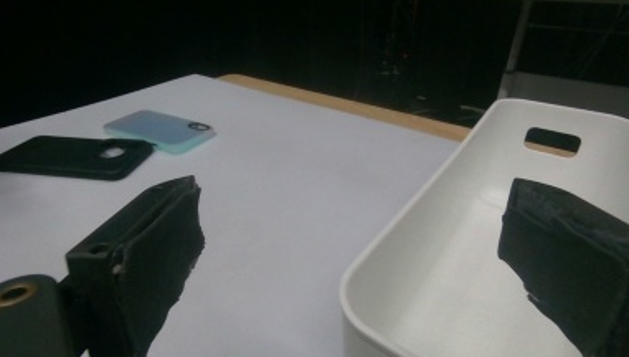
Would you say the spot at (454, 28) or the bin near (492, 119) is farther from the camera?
spot at (454, 28)
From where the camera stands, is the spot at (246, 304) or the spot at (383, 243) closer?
spot at (383, 243)
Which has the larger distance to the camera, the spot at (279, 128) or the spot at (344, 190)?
spot at (279, 128)
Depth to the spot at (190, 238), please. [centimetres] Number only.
9.0
